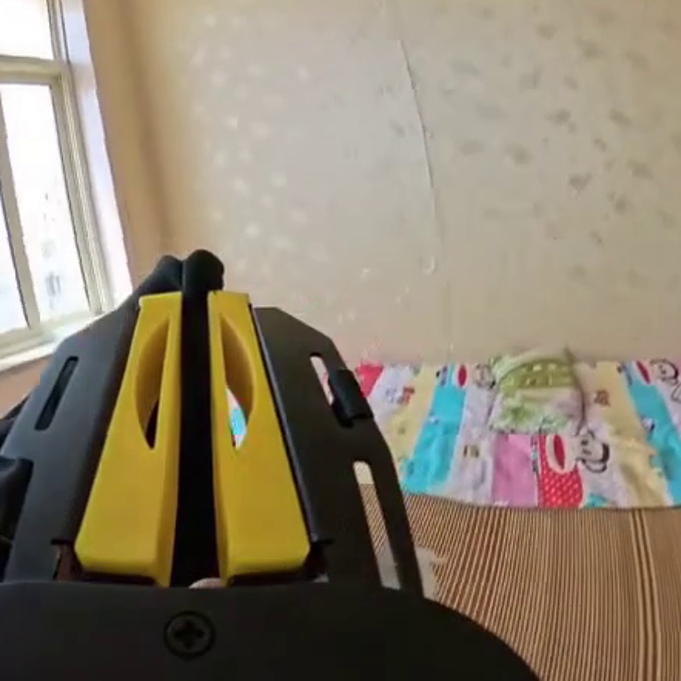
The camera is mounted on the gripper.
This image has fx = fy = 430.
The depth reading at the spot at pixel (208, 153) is 1.91 m.
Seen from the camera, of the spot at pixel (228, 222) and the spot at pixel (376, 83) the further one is the spot at pixel (228, 222).
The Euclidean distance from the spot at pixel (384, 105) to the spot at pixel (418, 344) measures 0.95 m.
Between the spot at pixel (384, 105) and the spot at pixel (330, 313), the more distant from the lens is the spot at pixel (330, 313).
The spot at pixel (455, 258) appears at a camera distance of 1.68 m.
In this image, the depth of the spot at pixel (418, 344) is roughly 1.82 m.
